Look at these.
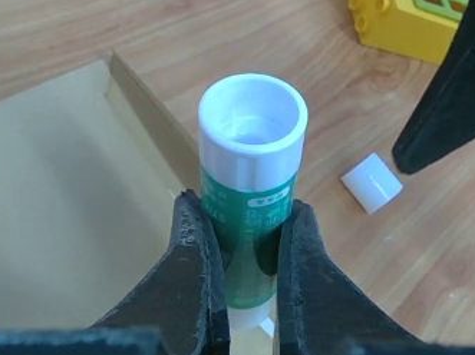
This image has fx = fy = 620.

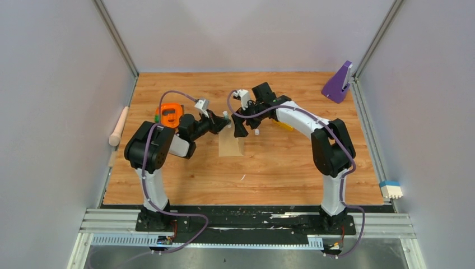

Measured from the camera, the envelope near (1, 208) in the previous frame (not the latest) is 0.203 metres away.
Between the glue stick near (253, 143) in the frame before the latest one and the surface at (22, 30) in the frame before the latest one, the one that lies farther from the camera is the surface at (22, 30) in the frame before the latest one.
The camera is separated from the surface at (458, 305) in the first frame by 0.285 metres.
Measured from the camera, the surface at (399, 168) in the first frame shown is 0.206 metres away.
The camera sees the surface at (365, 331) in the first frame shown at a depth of 0.075 metres.
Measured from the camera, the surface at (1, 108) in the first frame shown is 0.217 metres away.
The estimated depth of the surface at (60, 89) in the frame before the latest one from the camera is 0.232 metres.
